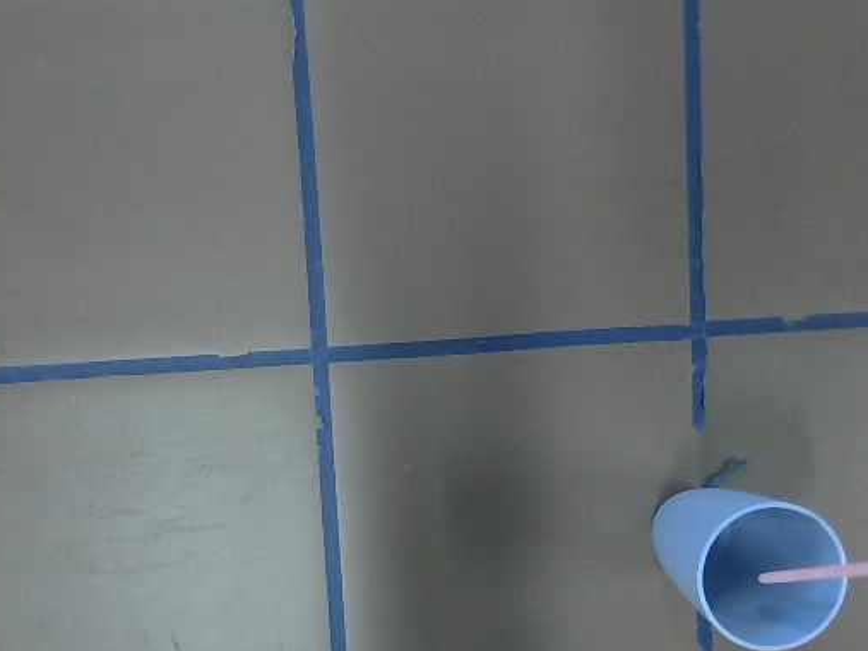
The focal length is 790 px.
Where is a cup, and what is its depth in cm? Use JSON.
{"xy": [749, 545], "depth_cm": 49.2}
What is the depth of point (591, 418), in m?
0.51
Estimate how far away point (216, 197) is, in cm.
49.4
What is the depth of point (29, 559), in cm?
51.3
